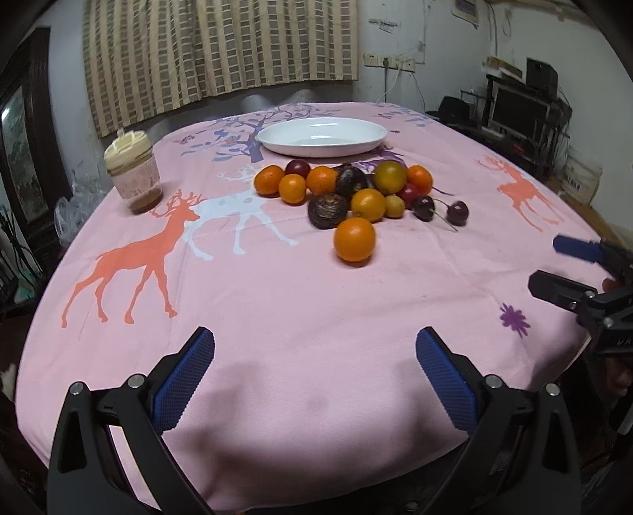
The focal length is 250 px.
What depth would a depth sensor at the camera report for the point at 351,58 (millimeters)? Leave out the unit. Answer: 907
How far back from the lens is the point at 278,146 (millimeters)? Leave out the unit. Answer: 373
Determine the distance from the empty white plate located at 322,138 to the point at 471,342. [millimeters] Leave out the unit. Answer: 479
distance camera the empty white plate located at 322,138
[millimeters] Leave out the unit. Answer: 485
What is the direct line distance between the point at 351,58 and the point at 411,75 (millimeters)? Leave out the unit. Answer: 467
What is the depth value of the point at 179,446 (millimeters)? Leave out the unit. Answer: 96
